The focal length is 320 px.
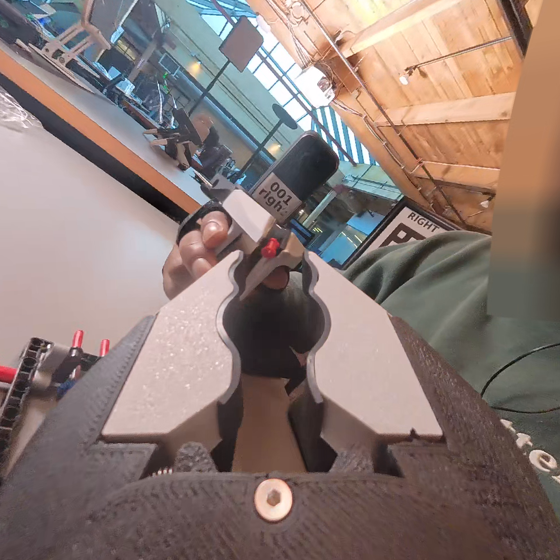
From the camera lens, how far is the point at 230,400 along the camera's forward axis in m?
0.07

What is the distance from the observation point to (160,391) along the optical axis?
71mm

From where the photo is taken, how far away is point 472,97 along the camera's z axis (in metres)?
4.00

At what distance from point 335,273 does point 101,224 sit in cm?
39.1

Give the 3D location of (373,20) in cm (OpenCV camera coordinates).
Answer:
(117.4, -328.3, 407.5)

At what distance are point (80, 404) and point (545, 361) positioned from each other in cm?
28.7

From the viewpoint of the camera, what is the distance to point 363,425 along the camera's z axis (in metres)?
0.07

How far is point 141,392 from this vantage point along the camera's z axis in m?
0.07

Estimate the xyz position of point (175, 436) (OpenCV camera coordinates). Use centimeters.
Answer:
(-2.1, 3.2, 6.2)

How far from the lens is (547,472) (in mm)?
187

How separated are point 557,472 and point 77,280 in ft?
1.21

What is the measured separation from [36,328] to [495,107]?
4718mm

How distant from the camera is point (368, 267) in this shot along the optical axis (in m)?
0.44

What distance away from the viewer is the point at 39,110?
570mm

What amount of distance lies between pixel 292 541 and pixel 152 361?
5.1cm

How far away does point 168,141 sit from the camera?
40.95 inches

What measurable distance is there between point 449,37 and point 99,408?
15.436 ft

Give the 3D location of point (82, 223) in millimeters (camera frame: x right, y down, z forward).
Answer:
(-233, -66, 368)
